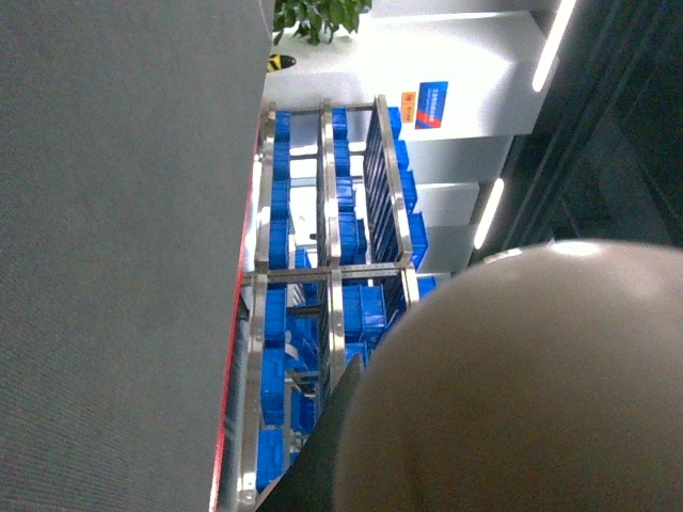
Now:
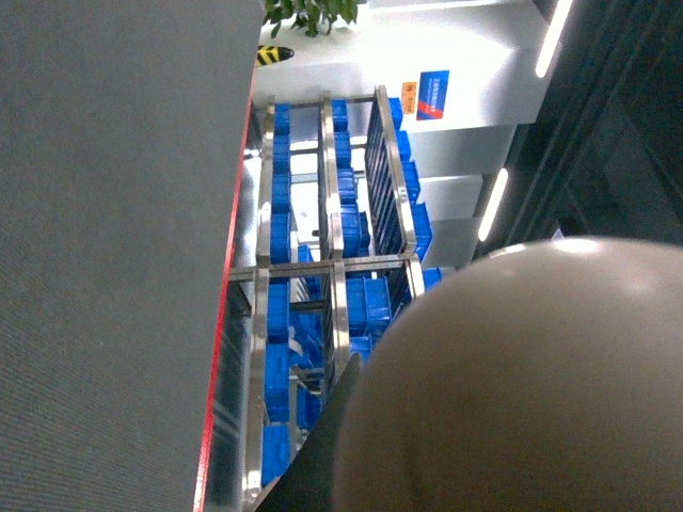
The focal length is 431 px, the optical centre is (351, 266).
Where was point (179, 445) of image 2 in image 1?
[196, 456]
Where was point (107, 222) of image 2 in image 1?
[144, 270]
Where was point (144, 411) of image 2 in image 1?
[170, 428]
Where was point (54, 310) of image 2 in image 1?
[109, 351]
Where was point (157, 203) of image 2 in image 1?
[180, 244]
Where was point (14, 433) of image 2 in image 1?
[83, 452]
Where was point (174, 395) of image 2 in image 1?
[192, 412]
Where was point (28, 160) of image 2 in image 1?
[92, 232]
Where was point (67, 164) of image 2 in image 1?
[117, 228]
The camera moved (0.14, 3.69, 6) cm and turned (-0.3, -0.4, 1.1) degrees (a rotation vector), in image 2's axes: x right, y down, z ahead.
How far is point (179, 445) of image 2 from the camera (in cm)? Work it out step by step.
Match in image 1: (196, 456)
Lens distortion: small
Without the rotation = (196, 456) rotated by (0.3, 0.4, -1.1) degrees = (203, 456)
Shift in x = 203 - 179 = 24 px
Pixels from centre = 203 - 351 = -148 px
Depth = (focal length * move right - pixels from centre * move ahead) / shift = (431 * 0.14 - (-148) * 6) / 24 = (60.34 - (-888)) / 24 = 948.34 / 24 = 39.5 cm
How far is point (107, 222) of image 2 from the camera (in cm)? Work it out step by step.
Match in image 1: (144, 270)
Lens distortion: small
Without the rotation = (144, 270) rotated by (0.3, 0.4, -1.1) degrees = (148, 272)
Shift in y = 272 - 222 = 50 px
Pixels from centre = 272 - 266 = 6 px
Depth = (focal length * move down - pixels from centre * move ahead) / shift = (431 * 3.69 - 6 * 6) / 50 = (1590.39 - 36) / 50 = 1554.39 / 50 = 31.1 cm
